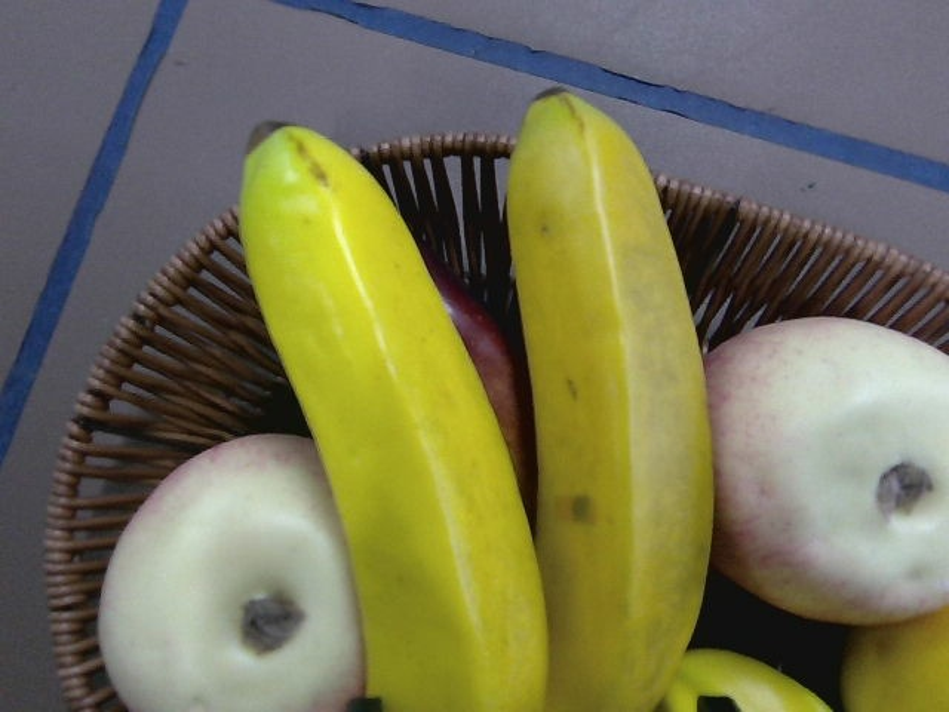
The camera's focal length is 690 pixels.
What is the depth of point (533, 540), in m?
0.149
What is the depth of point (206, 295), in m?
0.208
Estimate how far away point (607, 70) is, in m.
0.248
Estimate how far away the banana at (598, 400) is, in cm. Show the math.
Physical span ≈ 3.7 cm
Opposite edges: (534, 406), (705, 392)
Apparent span = √((705 − 534)² + (406 − 392)²) = 172 px
Depth = focal length × physical span ÷ apparent span = 690 × 3.7 ÷ 172 = 14.8 cm
